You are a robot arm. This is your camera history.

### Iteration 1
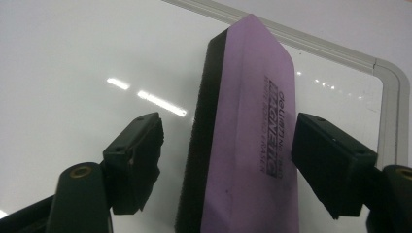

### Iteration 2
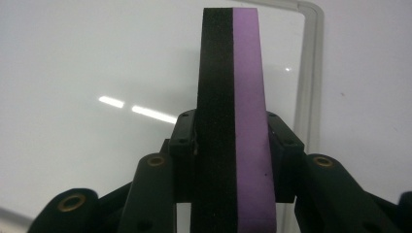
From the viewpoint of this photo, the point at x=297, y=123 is 6.1 in away.
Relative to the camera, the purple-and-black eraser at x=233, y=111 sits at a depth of 3.5 in.
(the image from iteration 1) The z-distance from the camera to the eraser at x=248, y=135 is 3.4 in.
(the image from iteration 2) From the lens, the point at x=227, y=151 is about 3.2 in away.
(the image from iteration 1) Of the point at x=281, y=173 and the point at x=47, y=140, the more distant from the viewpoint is the point at x=47, y=140.
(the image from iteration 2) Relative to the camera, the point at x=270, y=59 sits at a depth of 7.2 in.
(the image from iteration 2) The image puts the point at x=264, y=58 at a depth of 7.2 in.
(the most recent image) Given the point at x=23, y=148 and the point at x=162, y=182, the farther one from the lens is the point at x=23, y=148.
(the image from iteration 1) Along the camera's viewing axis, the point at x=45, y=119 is 5.2 in out.
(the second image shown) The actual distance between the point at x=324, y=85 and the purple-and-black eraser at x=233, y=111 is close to 5.0 in.
